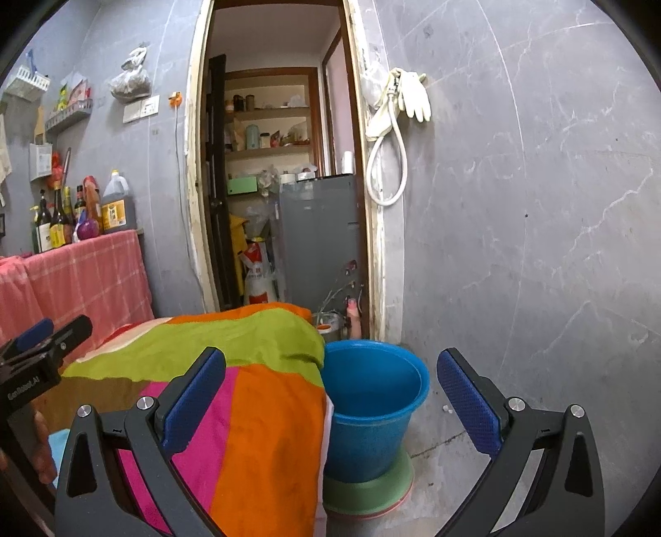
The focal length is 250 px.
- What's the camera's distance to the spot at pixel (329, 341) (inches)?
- 47.4 in
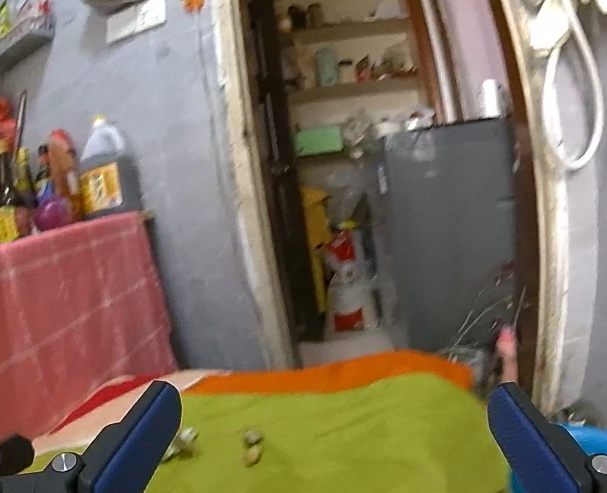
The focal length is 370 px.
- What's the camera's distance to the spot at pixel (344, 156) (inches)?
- 74.1 in
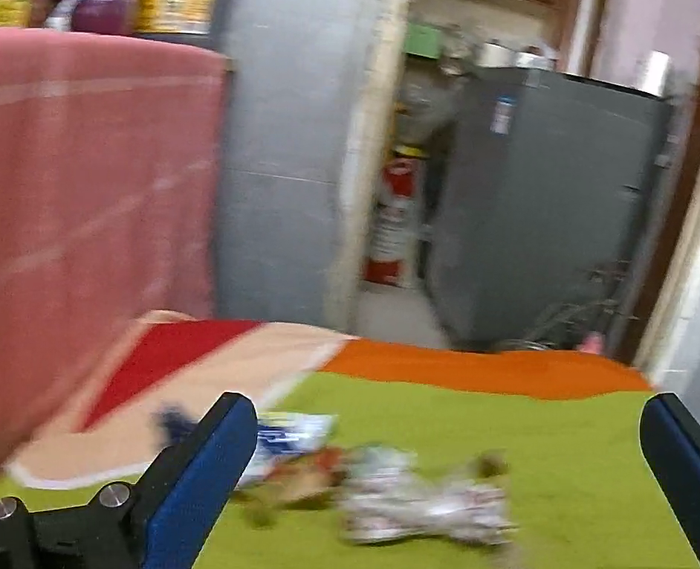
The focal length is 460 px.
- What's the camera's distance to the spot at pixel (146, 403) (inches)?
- 11.1 in
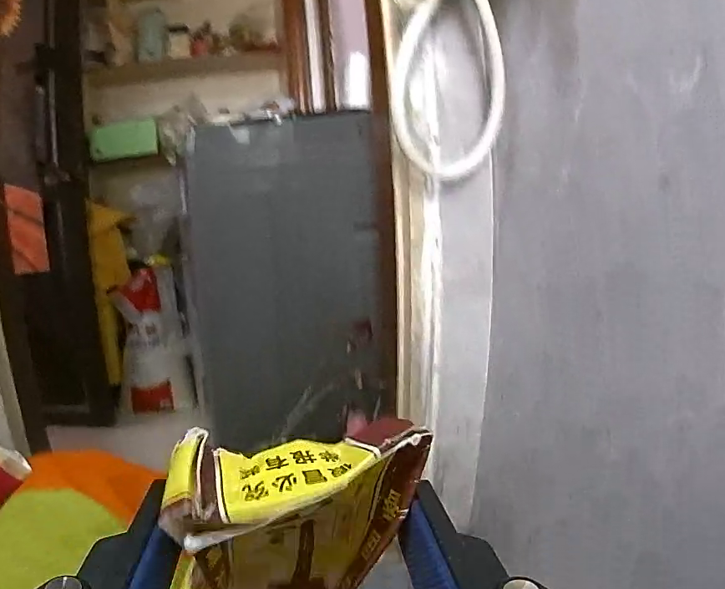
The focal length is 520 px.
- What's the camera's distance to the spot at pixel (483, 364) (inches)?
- 34.1 in
